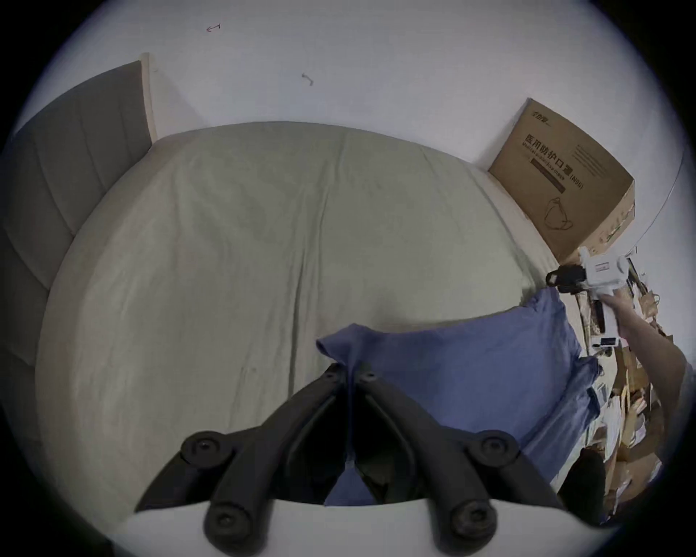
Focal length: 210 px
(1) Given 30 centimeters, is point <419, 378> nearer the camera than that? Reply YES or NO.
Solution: YES
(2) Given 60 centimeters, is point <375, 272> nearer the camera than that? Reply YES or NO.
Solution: YES
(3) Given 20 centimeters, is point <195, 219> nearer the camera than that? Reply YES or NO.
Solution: NO
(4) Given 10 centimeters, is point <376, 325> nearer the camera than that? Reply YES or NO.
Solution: NO
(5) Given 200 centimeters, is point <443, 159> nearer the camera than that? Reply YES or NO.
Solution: YES
